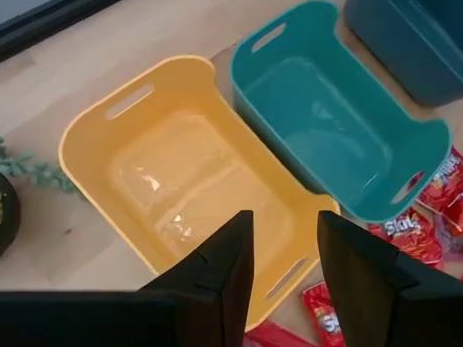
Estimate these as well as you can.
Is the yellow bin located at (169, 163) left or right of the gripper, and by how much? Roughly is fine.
10cm left.
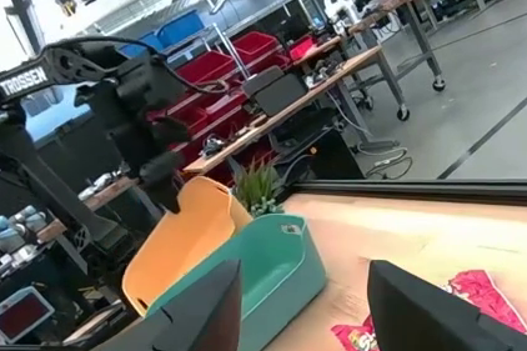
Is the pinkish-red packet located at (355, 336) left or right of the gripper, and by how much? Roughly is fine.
6cm right.
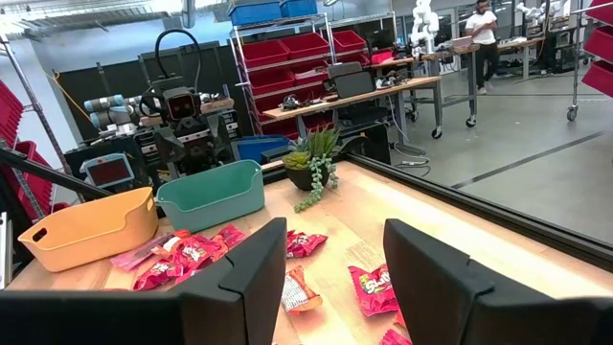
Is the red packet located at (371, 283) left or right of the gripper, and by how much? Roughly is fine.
6cm right.
